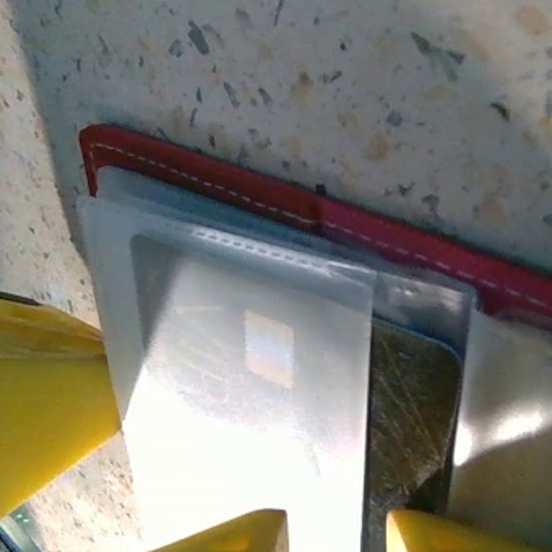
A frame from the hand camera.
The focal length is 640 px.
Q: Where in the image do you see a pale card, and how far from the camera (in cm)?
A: <239, 398>, 10.2 cm
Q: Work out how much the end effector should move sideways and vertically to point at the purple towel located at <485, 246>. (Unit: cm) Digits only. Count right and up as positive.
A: Purple towel not found.
